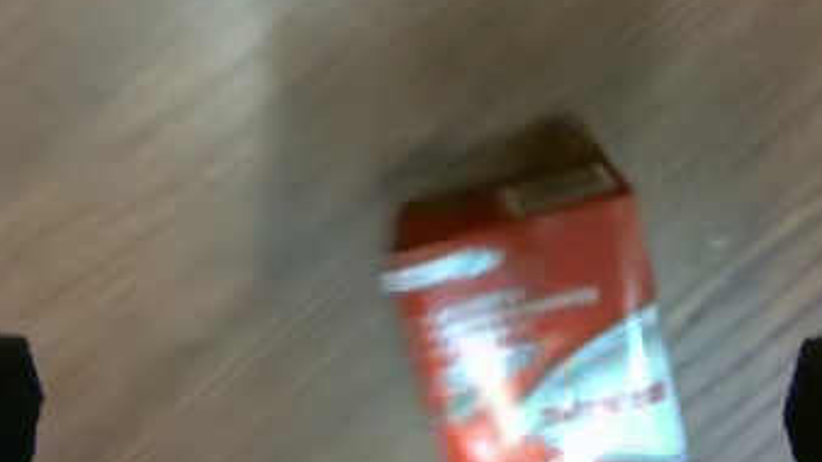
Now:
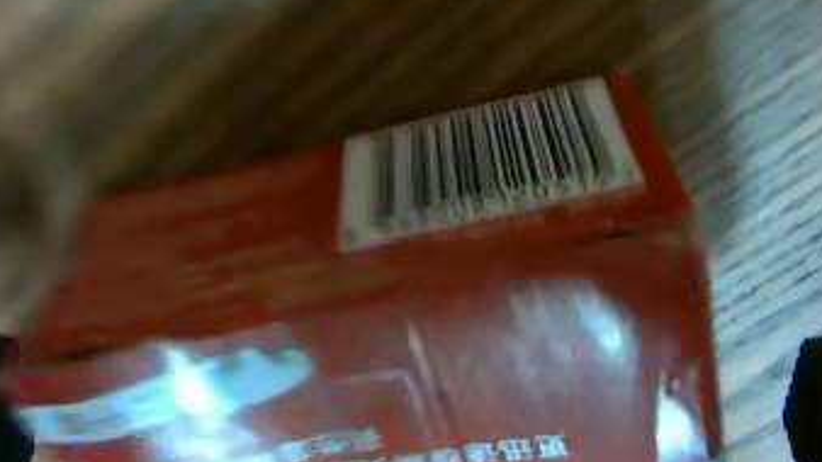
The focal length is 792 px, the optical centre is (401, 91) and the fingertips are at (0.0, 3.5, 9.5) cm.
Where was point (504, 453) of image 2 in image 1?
[574, 298]
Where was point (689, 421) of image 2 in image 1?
[639, 283]
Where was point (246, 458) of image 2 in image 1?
[474, 300]
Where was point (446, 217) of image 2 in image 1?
[544, 202]
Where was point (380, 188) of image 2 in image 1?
[517, 198]
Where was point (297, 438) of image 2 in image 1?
[494, 291]
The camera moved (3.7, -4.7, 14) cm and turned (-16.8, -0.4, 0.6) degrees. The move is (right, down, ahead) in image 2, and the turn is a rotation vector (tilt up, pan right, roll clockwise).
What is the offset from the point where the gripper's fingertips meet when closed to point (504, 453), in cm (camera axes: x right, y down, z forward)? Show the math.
In image 1: (574, 298)
Lens distortion: small
Corrected for the turn = (574, 298) rotated by (16.8, 0.4, -0.6) degrees = (575, 60)
Shift in y = 60 - 453 = -393 px
Pixels from centre = 60 - 91 = -31 px
Depth = (focal length * move down - pixels from centre * move ahead) / shift = (792 * (-4.7) - (-31) * 14) / (-393) = (-3722.4 - (-434)) / (-393) = -3288.4 / (-393) = 8.4 cm
Right of the camera = (x - centre x) * depth / focal length = (504 - 401) * 8.4 / 792 = 1.1 cm
Down from the camera = (y - centre y) * depth / focal length = (453 - 91) * 8.4 / 792 = 3.8 cm
From the fingertips = (right, down, depth) - fingertips = (1.1, 3.8, 8.4) - (0.0, 3.5, 9.5) = (1.1, 0.3, -1.1) cm
Between the fingers? yes
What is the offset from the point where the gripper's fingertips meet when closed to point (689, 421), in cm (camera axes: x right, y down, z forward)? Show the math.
In image 1: (639, 283)
Lens distortion: small
Corrected for the turn = (639, 283) rotated by (16.8, 0.4, -0.6) degrees = (639, 45)
Shift in y = 45 - 421 = -376 px
Pixels from centre = 45 - 91 = -46 px
Depth = (focal length * move down - pixels from centre * move ahead) / shift = (792 * (-4.7) - (-46) * 14) / (-376) = (-3722.4 - (-644)) / (-376) = -3078.4 / (-376) = 8.2 cm
Right of the camera = (x - centre x) * depth / focal length = (689 - 401) * 8.2 / 792 = 3.0 cm
Down from the camera = (y - centre y) * depth / focal length = (421 - 91) * 8.2 / 792 = 3.4 cm
From the fingertips = (right, down, depth) - fingertips = (3.0, 3.4, 8.2) - (0.0, 3.5, 9.5) = (3.0, -0.1, -1.3) cm
Between the fingers? maybe
